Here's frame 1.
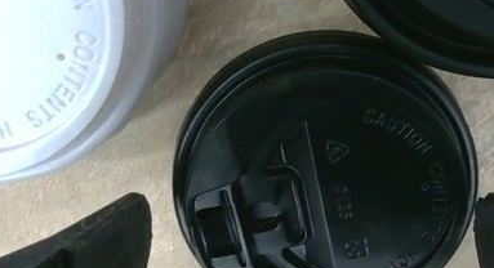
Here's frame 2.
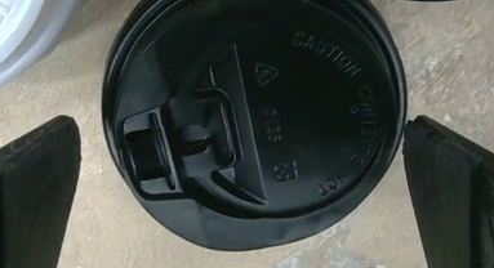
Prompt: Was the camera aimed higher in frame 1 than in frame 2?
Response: Yes.

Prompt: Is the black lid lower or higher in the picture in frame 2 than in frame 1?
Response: Higher.

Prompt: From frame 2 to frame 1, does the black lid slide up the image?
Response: No.

